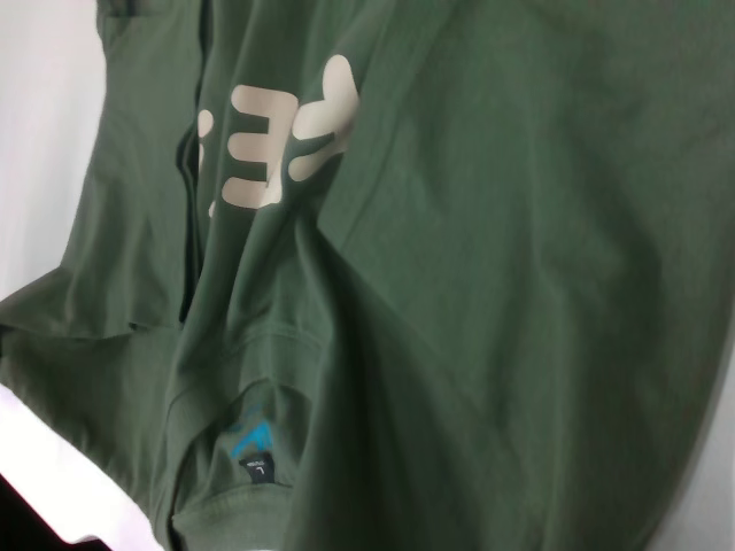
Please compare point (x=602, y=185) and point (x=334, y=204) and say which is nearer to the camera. Point (x=602, y=185) is closer.
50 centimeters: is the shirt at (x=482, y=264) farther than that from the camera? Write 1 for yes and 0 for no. 0
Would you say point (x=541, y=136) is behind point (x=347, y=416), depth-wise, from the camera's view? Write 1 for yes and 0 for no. 0
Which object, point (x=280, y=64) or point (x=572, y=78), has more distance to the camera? Probably point (x=280, y=64).
